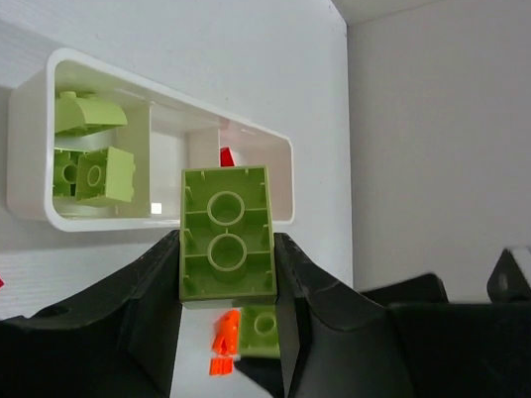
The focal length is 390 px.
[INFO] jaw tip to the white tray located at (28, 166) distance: 5.2 in
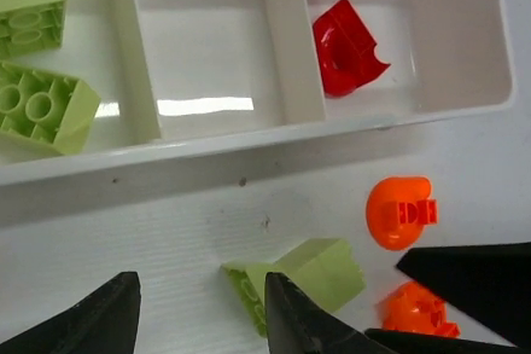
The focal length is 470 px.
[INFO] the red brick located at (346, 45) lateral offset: right 3.0 in
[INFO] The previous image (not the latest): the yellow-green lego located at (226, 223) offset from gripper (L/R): left 0.1 in
